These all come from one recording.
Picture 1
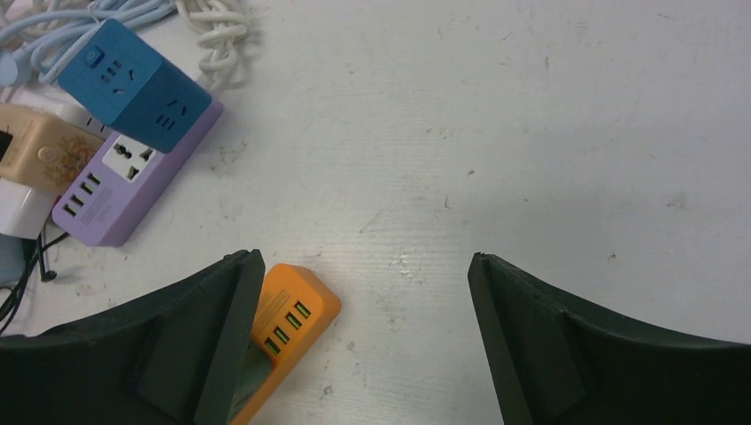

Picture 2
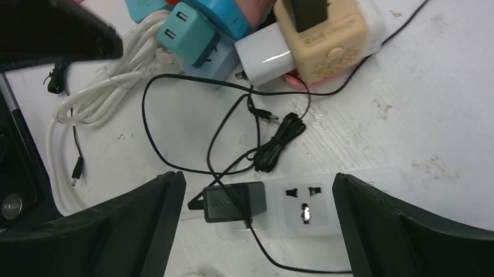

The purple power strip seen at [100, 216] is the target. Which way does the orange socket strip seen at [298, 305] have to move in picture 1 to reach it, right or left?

Left.

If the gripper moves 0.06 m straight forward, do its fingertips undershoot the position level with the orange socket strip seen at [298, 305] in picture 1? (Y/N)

N.

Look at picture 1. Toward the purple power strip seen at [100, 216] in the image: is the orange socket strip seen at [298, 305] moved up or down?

Up.

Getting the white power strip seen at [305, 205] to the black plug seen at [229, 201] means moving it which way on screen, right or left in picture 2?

Left.

